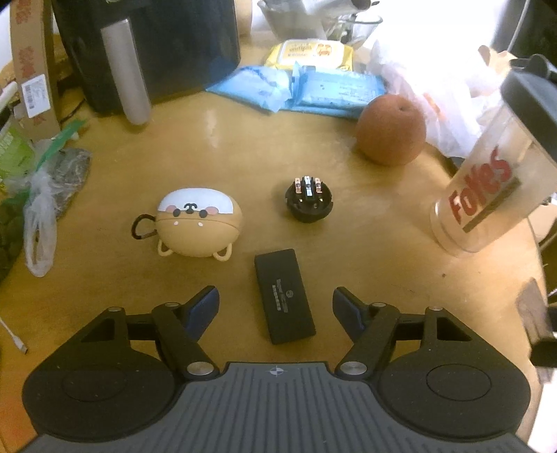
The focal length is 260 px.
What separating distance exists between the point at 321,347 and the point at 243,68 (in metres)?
0.379

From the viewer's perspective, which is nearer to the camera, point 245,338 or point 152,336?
point 152,336

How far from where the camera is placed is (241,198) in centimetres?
24.2

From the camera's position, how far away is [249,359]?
177mm

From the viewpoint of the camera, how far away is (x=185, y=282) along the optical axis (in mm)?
203

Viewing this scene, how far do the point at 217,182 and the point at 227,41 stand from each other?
222 millimetres

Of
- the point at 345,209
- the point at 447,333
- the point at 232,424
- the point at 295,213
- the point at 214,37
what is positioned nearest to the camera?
the point at 232,424

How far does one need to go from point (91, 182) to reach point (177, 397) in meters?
0.302

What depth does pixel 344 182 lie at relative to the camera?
9.97 inches

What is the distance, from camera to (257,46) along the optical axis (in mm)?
409

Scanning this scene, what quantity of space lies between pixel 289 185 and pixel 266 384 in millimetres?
212

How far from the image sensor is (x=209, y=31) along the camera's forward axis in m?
0.252

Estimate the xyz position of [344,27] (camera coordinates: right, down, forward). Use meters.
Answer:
(0.107, -0.326, 0.302)

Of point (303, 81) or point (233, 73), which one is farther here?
point (233, 73)

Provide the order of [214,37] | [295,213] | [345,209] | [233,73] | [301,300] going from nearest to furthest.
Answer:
[301,300] → [295,213] → [345,209] → [214,37] → [233,73]

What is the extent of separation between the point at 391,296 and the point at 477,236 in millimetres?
98

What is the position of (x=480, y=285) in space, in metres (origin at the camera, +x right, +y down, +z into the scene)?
(0.210, 0.054, 0.203)

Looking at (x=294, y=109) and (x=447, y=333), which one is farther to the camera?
(x=294, y=109)

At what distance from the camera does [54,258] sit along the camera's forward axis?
20.4 centimetres

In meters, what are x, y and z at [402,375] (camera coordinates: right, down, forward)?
(0.032, 0.036, 0.053)

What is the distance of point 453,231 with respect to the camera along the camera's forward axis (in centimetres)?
19.8

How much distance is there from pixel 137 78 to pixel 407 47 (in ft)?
1.088

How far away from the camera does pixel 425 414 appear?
40 mm
